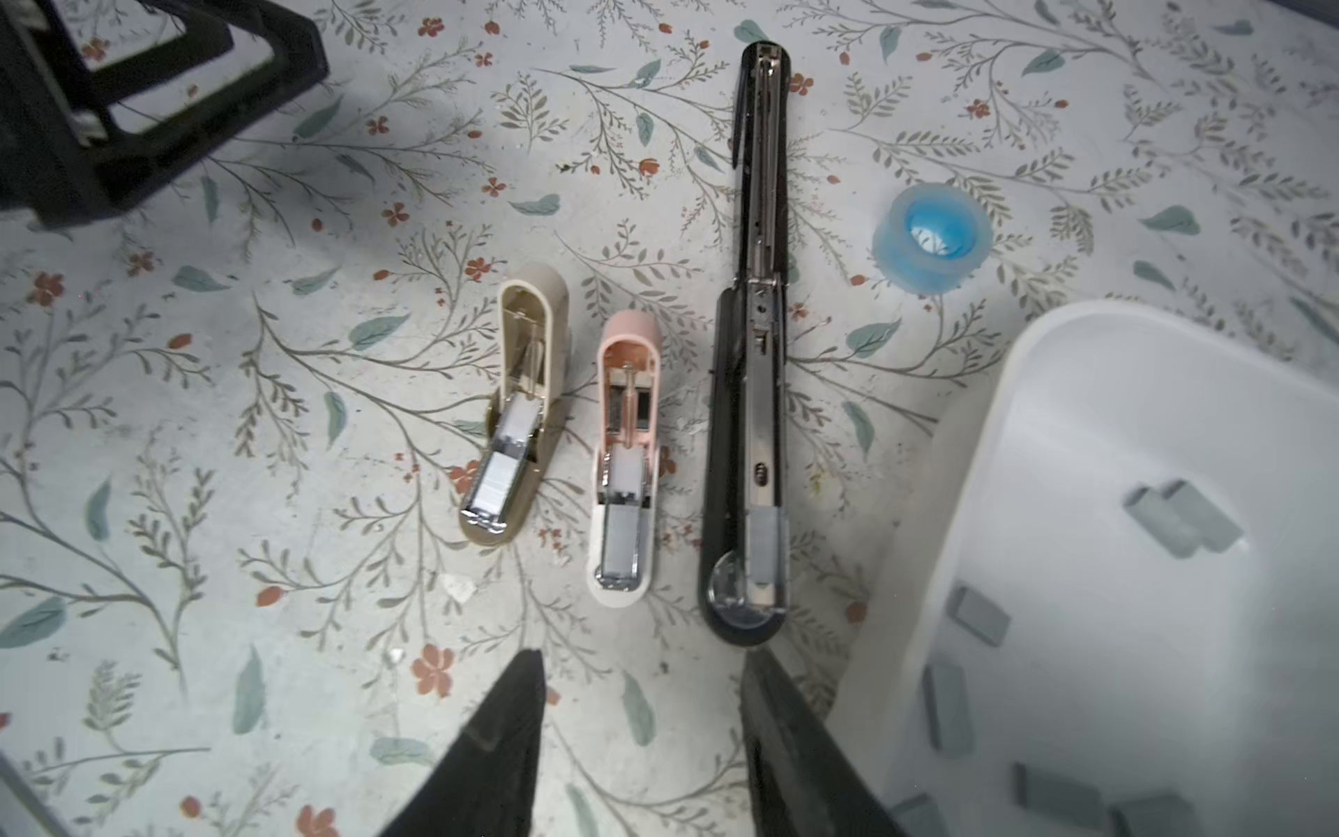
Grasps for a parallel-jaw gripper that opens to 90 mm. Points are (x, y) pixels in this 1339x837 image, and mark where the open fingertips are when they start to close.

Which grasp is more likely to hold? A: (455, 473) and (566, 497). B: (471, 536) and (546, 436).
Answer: A

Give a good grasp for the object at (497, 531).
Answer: [[487, 345], [579, 369]]

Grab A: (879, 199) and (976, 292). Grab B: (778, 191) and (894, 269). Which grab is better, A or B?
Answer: A

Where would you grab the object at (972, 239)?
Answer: [[867, 205], [983, 292]]

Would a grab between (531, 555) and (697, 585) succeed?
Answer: No

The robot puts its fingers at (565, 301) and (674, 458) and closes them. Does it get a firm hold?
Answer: No

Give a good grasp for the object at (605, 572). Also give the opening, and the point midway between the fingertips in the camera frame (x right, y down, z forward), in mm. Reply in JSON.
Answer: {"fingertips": [[561, 401], [695, 423]], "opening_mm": 52, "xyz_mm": [-6, 2, 181]}

